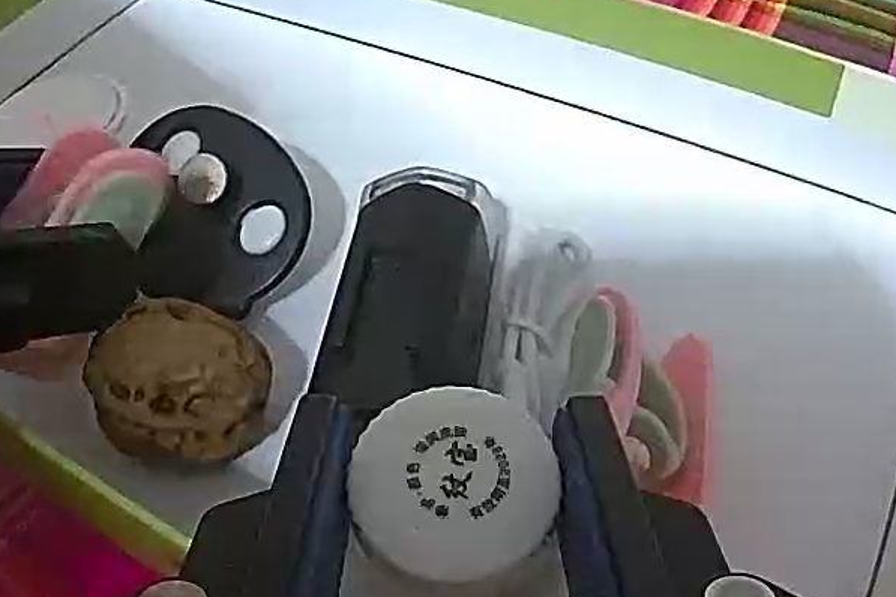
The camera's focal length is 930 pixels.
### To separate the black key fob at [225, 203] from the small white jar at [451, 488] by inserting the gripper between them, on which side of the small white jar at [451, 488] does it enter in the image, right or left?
Left

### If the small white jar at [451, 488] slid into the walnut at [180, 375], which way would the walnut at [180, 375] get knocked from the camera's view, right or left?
Left

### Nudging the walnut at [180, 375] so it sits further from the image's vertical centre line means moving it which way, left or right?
Left

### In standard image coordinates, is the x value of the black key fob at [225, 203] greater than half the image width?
No

